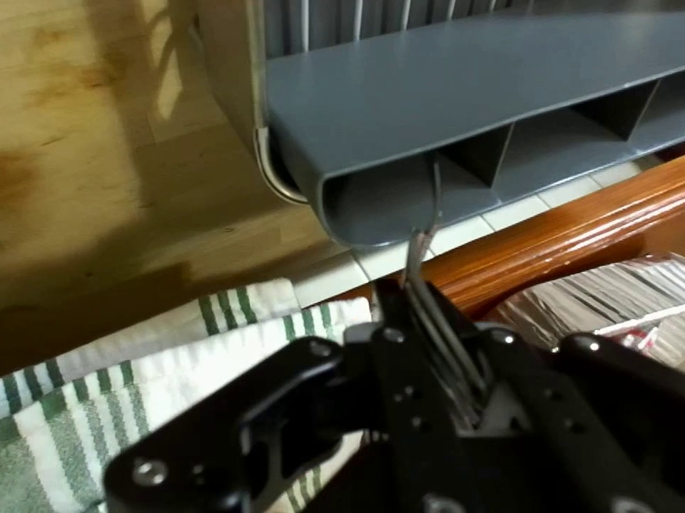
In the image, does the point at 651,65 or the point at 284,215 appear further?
the point at 284,215

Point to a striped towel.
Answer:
(150,385)

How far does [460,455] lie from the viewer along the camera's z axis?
81 mm

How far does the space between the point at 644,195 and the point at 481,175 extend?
0.197 m

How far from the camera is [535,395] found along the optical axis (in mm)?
99

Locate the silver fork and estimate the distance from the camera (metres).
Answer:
[436,199], 0.265 metres

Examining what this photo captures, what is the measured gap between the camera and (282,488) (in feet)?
0.353

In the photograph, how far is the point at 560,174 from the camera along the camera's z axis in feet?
0.944

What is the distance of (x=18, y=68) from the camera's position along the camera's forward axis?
0.858ft

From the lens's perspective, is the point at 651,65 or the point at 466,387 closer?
the point at 466,387

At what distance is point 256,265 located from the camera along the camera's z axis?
0.469m

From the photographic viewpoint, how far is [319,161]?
20.1cm

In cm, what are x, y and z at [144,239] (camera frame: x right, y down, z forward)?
(-14.9, -1.3, 38.4)

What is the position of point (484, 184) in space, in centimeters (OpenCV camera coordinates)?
(7.2, -3.7, 27.4)

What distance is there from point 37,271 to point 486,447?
358 millimetres

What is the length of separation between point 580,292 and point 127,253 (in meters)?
0.319

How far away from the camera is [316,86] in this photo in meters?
0.247

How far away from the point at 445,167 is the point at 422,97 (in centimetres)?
4.8

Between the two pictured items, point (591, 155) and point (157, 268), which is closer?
point (591, 155)
